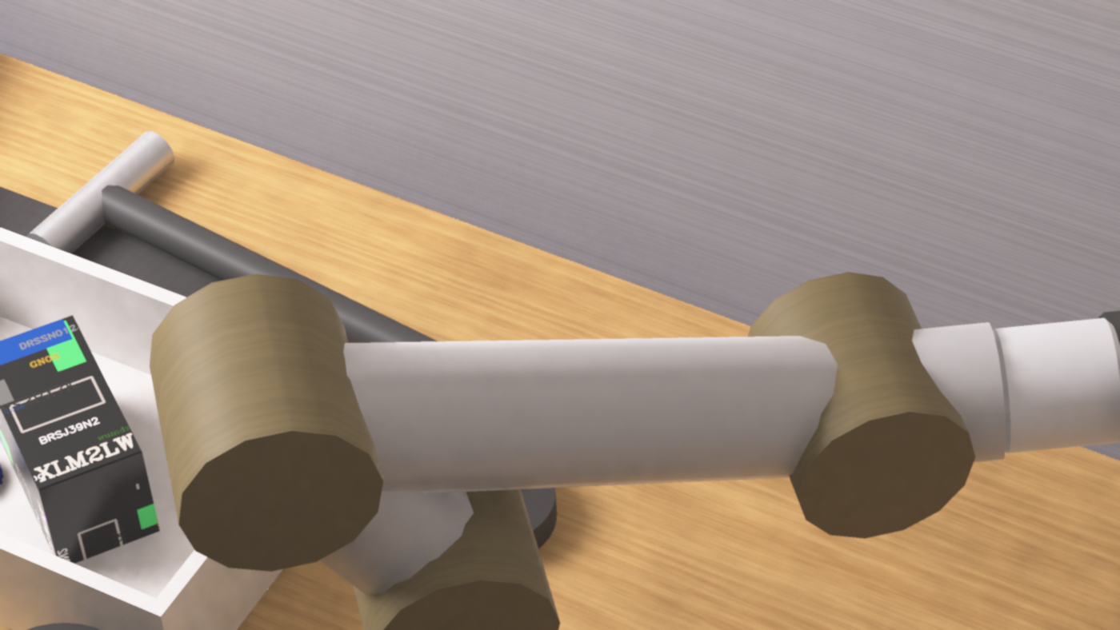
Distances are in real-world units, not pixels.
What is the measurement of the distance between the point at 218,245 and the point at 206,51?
593mm

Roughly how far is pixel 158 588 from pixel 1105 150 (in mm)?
704

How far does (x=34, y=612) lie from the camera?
1546 mm

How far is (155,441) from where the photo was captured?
1661 mm

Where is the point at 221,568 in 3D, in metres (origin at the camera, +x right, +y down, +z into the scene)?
(-0.181, 0.135, 1.524)

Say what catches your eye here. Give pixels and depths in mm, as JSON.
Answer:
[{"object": "box", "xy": [71, 444], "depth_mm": 1570}]

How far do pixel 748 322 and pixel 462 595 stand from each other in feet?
2.883

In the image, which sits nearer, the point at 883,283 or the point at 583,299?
the point at 883,283

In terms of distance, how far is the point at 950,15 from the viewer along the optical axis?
1.873 metres

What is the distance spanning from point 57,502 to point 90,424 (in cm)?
4.9

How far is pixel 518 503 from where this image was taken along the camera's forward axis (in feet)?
4.573

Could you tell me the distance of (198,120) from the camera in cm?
237.1

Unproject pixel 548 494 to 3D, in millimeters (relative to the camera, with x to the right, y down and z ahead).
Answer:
(-6, 101, 1600)

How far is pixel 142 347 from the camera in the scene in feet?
5.518

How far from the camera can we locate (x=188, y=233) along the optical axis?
5.738 ft

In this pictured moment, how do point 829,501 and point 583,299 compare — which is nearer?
point 829,501

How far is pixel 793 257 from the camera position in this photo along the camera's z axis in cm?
210.9

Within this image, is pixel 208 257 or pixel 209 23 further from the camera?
pixel 209 23
